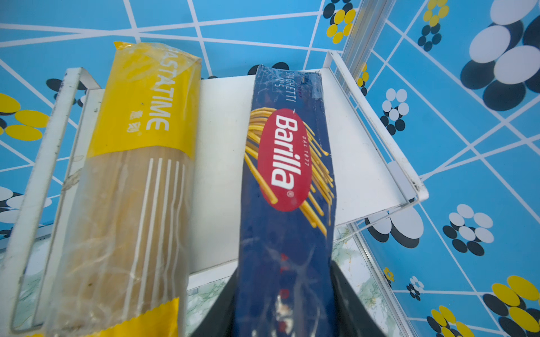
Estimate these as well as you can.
Q: Are my fingertips within 200 millimetres of the yellow pack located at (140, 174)? Write 1 for yes and 0 for no.
A: 1
Q: How far is the Barilla box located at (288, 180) laterally from where the fingertips are? (in millimeters)
A: 3 millimetres right.
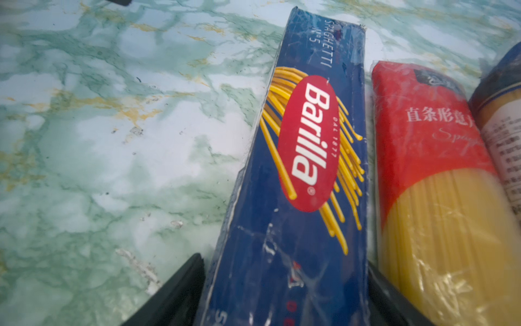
Q: Are my fingertips within 30 millimetres of the Barilla box located at (310, 141)? Write 1 for yes and 0 for no.
A: 0
